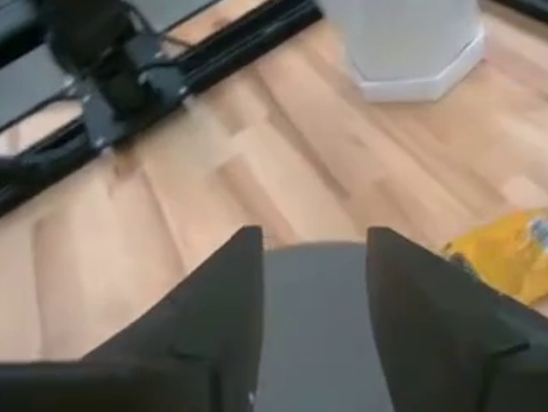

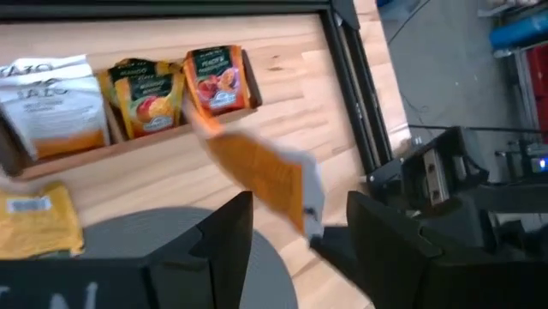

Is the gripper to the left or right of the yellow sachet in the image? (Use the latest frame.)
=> Right.
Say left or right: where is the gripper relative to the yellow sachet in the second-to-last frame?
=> Left.
